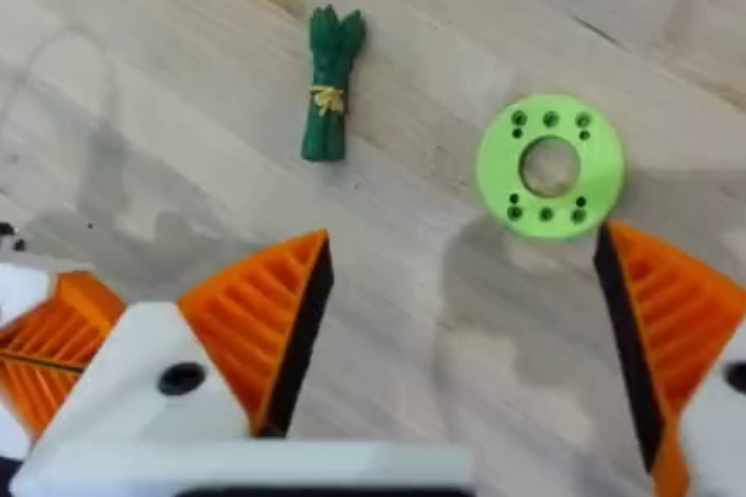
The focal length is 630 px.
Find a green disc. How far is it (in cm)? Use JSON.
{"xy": [544, 116], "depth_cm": 38.6}
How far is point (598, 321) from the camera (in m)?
0.400
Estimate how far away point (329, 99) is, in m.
0.409
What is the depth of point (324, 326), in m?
0.435
